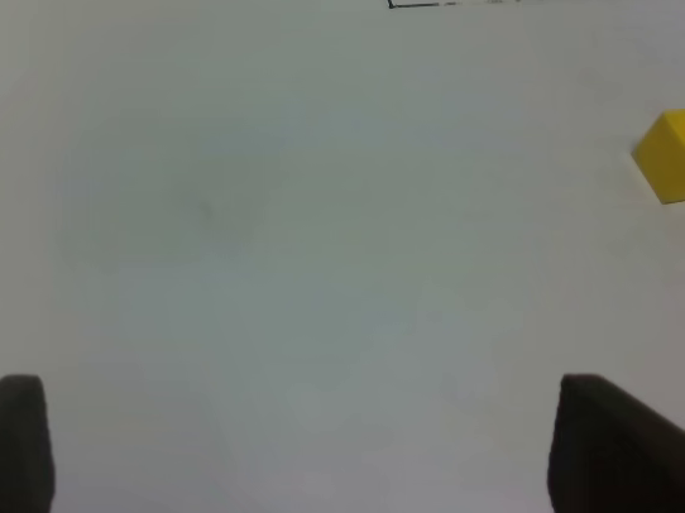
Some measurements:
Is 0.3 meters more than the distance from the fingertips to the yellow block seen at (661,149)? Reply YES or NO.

NO

